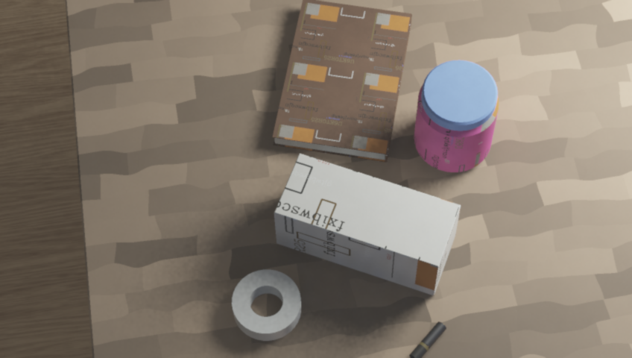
Checking: how far is the battery at pixel (428, 341) from my camera right now, in cm? No need to be exact. Say it as you would aloud.
One hundred thirty-two centimetres
What's the depth to the book at pixel (343, 80), in cm? No need to be exact. Say it as you would aloud.
One hundred forty-four centimetres
the jar at pixel (456, 115) further than 280 centimetres from cam
Yes or no?
No
Estimate how far from the lens the spot at pixel (358, 20) is. (Unit: cm) No need to be exact. Say it as you would aloud.
One hundred forty-seven centimetres
Depth to the spot at pixel (630, 338), please. (Unit: cm) No need to be exact. Say it as you would aloud.
One hundred thirty-three centimetres
Compute the depth of the spot at pixel (297, 345) in camera coordinates. (Unit: cm) No need to be exact. Say it as you would aloud.
One hundred thirty-three centimetres
What depth does the camera see the spot at pixel (369, 37) at, in cm? No need to be exact. Say it as you would aloud.
One hundred forty-six centimetres
the spot at pixel (314, 338) further than 290 centimetres from cam
Yes or no?
No
